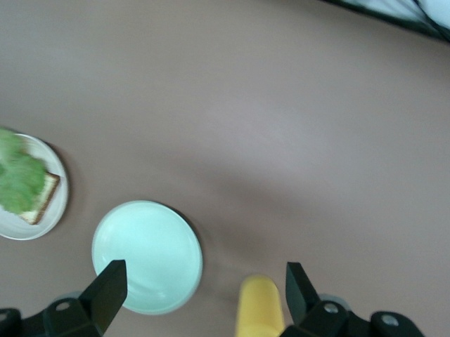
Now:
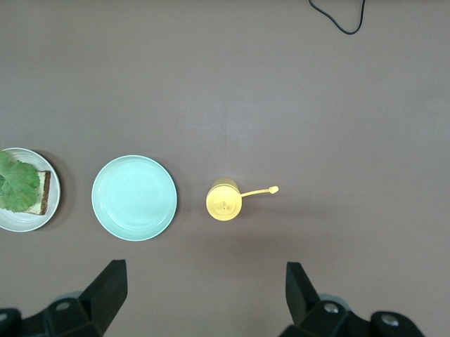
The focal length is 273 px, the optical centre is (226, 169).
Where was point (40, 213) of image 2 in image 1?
[32, 223]
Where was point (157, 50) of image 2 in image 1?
[248, 81]
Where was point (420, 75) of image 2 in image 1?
out of view
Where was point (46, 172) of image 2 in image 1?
[56, 177]
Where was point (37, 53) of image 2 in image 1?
[99, 29]
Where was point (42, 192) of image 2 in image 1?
[43, 200]
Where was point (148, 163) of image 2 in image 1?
[180, 221]
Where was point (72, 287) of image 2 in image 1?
hidden
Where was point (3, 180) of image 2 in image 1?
[3, 171]
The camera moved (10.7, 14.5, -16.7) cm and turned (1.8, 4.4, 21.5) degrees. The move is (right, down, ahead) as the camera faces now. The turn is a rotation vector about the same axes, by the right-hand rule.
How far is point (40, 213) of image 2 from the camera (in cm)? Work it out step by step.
In image 1: (32, 223)
Lens distortion: small
With the camera's turn undone = (32, 223) rotated by (-1.8, -4.4, -21.5) degrees = (35, 311)
Disparity in y = 311 - 213 = 98 px
Pixels from centre = 311 - 169 = 142 px
Depth = (focal length * move down - pixels from centre * move ahead) / disparity = (273 * 14.5 - 142 * (-16.7)) / 98 = (3958.5 - (-2371.4)) / 98 = 6329.9 / 98 = 64.6 cm
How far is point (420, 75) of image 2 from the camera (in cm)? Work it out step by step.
In image 1: out of view, so can't triangulate
Depth ≈ 59.8 cm
